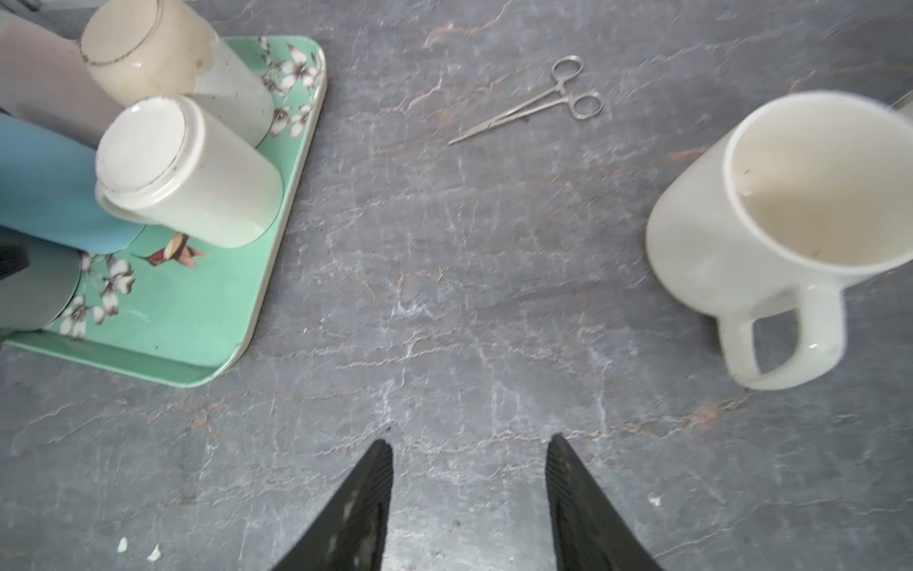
Operator: Counting everything to the gripper's right as seen by the camera, is the mug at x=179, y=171 one of the things counted?
Robot: no
Operator: Would pulling the mug to the left bring it closer to the centre of the photo?
Robot: no
